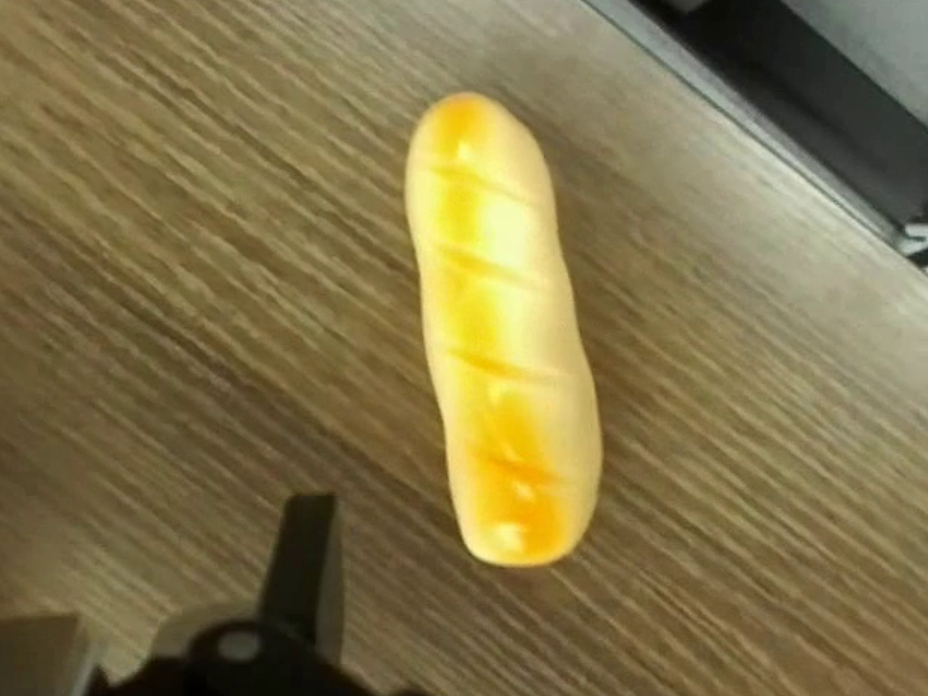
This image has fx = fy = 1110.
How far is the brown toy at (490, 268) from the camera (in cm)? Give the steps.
True size: about 9.9 cm
Endpoints: (459, 94), (545, 565)
Size in the image = sqrt((545 - 459)^2 + (565 - 94)^2) = 479 px
Distance = focal length * true size / size in the image = 1110 * 9.9 / 479 = 22.9 cm
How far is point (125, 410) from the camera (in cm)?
25.5
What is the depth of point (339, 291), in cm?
24.8
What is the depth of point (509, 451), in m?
0.23
